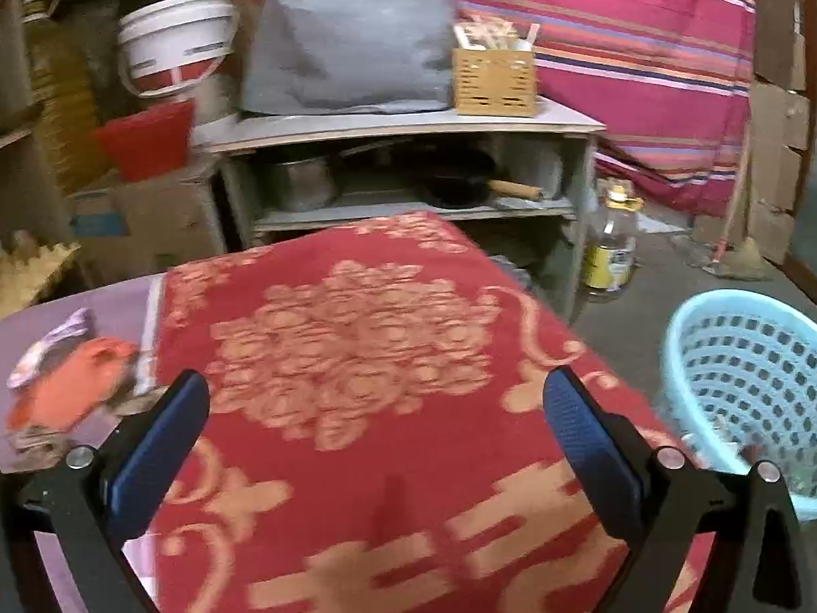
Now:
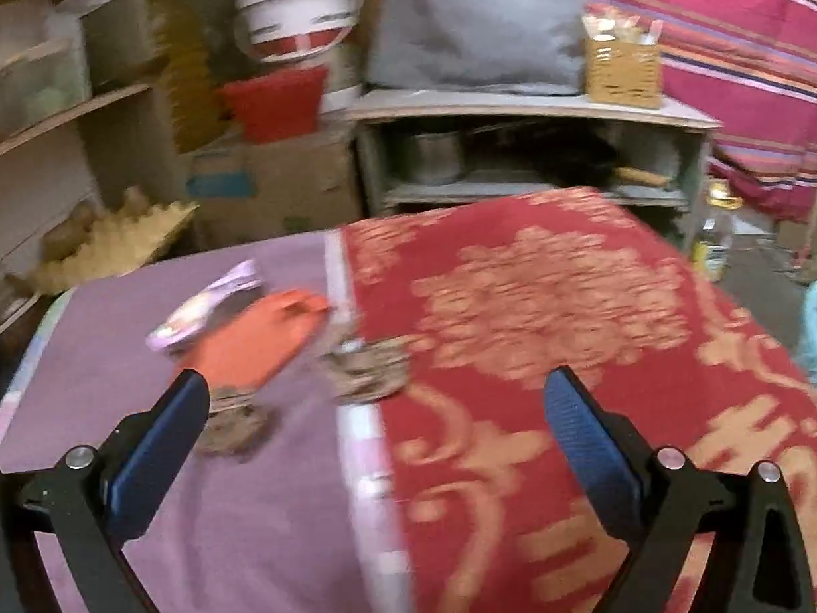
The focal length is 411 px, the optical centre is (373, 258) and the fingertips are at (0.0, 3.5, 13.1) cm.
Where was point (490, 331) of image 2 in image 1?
[268, 376]
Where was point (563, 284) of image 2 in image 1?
[359, 323]
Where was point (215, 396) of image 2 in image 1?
[25, 434]
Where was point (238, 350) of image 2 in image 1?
[61, 393]
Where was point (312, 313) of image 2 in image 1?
[120, 359]
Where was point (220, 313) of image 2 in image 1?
[53, 359]
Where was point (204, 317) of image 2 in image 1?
[38, 363]
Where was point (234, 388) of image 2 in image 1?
[40, 427]
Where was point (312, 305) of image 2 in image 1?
[120, 351]
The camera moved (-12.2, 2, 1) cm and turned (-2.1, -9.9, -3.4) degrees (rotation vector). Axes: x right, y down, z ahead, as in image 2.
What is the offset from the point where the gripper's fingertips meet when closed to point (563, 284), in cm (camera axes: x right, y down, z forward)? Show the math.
In image 1: (359, 323)
Lens distortion: too large to triangulate
Depth ≈ 33.1 cm
Right of the camera ≈ 16.5 cm
Down from the camera ≈ 2.3 cm
From the fingertips = (right, down, depth) - fingertips = (16.5, 2.3, 33.1) - (0.0, 3.5, 13.1) = (16.5, -1.2, 20.0) cm
Between the fingers? no
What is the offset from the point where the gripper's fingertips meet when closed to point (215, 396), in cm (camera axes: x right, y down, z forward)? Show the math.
In image 1: (25, 434)
Lens distortion: too large to triangulate
Depth ≈ 22.7 cm
Right of the camera ≈ -9.6 cm
Down from the camera ≈ 8.4 cm
From the fingertips = (right, down, depth) - fingertips = (-9.6, 8.4, 22.7) - (0.0, 3.5, 13.1) = (-9.6, 4.9, 9.6) cm
Between the fingers? no
